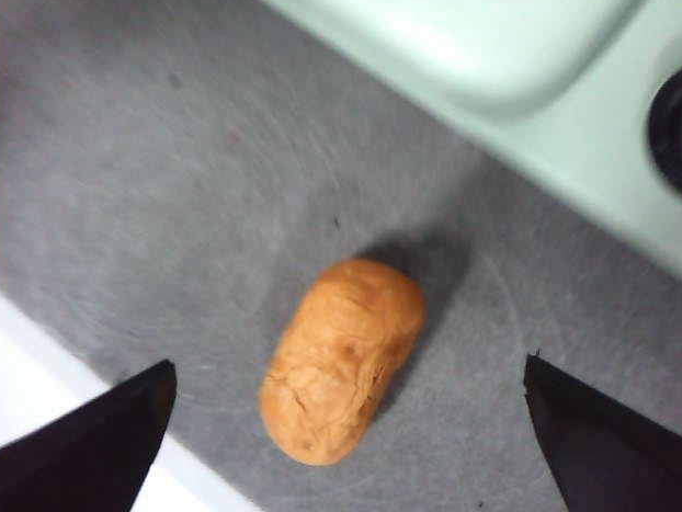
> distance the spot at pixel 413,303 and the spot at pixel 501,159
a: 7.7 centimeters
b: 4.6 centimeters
a
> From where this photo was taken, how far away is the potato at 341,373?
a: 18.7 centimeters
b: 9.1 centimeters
a
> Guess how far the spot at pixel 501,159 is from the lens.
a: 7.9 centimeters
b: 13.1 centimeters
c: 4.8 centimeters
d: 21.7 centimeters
d
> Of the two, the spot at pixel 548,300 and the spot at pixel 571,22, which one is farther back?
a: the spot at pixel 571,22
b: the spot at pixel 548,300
b
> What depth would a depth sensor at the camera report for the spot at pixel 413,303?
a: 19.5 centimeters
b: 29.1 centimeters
a
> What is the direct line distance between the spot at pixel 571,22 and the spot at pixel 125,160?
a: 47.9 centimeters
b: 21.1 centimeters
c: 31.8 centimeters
b
